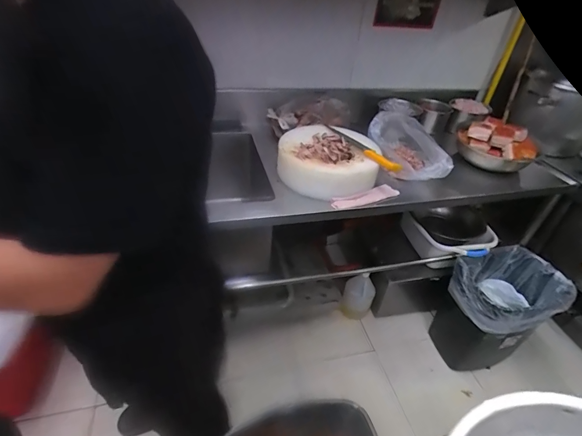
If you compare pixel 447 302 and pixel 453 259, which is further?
pixel 447 302

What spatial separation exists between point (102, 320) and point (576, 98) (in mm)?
1882

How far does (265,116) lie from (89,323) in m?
0.974

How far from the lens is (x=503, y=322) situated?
3.991ft

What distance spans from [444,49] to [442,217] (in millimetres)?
821

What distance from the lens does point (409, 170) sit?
1215 mm

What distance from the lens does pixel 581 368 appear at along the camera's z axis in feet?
4.741

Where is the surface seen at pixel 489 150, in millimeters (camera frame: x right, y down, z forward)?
(758, -259, 1293)

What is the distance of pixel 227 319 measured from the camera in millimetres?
1427

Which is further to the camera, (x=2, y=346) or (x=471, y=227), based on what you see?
(x=471, y=227)

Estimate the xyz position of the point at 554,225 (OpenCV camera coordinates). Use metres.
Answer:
(1.183, 0.035, 1.521)

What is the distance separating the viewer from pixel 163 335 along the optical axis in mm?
686

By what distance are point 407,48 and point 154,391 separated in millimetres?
1715

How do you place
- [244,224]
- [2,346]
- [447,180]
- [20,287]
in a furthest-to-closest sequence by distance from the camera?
1. [447,180]
2. [244,224]
3. [2,346]
4. [20,287]

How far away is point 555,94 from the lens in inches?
57.37

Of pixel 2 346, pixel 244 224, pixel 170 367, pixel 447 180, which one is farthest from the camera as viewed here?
pixel 447 180

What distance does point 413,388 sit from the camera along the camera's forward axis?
1.425m

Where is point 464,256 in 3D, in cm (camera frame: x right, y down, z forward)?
(70.4, 15.6, 137.5)

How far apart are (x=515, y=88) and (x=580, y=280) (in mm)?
926

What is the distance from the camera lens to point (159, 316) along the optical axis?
65.3 cm

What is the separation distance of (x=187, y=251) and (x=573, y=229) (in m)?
1.661

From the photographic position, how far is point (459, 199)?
1.159 meters

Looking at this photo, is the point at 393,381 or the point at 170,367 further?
the point at 393,381
